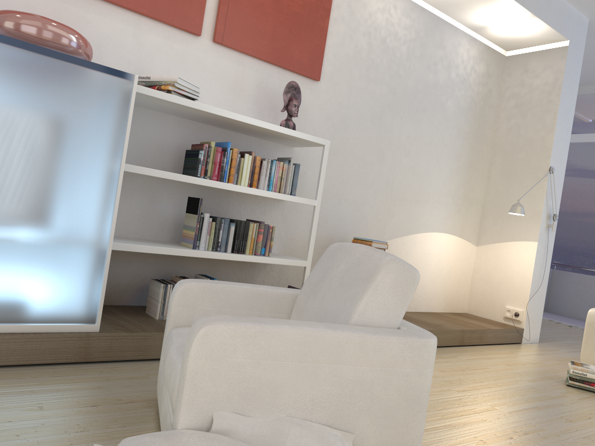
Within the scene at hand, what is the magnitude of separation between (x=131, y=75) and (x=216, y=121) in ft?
2.90

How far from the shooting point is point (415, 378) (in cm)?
181

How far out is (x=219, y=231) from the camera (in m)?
3.49

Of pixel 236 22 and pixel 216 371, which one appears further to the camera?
pixel 236 22

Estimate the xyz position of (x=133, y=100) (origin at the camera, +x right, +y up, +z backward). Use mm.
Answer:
(-877, 656, -2764)

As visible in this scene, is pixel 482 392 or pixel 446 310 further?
pixel 446 310

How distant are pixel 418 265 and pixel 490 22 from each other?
261cm

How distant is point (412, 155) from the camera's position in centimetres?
517

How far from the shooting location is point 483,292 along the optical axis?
585cm

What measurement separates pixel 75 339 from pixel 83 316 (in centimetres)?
12

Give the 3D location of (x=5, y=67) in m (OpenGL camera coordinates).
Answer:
(-1.36, 0.72, -2.39)

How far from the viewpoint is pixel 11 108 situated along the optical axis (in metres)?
2.42

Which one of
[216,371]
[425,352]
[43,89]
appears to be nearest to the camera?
[216,371]

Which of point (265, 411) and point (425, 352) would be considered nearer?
point (265, 411)

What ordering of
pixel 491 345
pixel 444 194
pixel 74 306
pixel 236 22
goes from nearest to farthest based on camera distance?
pixel 74 306
pixel 236 22
pixel 491 345
pixel 444 194

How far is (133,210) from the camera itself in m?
3.51

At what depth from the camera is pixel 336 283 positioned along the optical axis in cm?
211

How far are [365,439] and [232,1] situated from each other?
318 centimetres

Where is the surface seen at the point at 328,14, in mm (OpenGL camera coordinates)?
(255, 1741, -4306)

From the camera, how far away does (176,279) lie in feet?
11.2

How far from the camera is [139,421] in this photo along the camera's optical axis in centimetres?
213

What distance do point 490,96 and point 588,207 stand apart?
678 cm

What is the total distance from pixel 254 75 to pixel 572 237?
9.69m
